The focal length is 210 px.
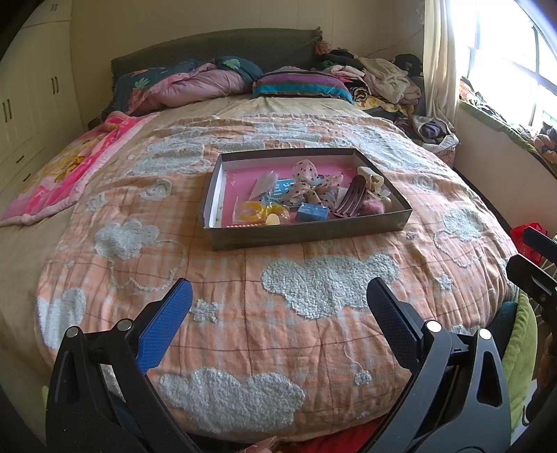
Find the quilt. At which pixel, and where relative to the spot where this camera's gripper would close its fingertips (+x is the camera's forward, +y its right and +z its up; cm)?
[313,314], offset (8.6, 3.9, -6.5)

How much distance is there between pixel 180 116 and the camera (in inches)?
35.11

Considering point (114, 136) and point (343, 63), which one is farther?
point (343, 63)

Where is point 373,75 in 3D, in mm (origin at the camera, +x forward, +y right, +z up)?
(1376, 814, 1247)

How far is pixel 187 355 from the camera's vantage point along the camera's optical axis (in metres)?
0.178

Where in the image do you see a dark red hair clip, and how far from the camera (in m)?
[352, 200], 0.311 m

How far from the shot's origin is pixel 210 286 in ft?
0.770

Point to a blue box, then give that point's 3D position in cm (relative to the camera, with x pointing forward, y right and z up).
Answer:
(312, 213), at (28.6, 4.7, 1.2)

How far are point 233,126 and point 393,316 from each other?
707mm

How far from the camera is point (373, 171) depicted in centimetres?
36.8

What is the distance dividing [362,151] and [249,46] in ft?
5.952

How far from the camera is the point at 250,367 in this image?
0.176 metres

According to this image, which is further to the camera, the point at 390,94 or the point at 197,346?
the point at 390,94

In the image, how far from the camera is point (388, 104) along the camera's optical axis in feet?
4.726

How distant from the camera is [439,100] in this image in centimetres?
121.6

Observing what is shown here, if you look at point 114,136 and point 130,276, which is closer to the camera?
point 130,276

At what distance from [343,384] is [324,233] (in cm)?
18.8

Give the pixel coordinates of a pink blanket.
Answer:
(70,164)

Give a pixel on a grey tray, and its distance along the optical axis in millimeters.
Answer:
(306, 234), 274 millimeters

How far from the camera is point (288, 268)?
259 millimetres

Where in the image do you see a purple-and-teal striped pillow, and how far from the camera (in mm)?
(299, 84), 1077 mm

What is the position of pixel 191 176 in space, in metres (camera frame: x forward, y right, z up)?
(0.415, -0.179, 0.095)

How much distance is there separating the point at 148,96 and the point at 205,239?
1.221m
